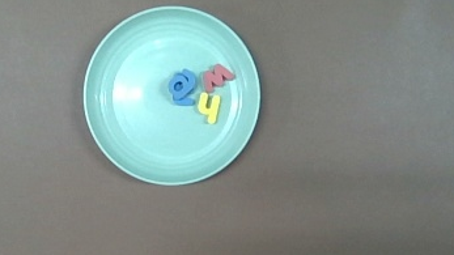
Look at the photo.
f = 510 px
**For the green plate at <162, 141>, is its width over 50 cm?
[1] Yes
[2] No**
[2] No

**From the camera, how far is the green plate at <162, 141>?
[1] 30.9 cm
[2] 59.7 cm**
[2] 59.7 cm

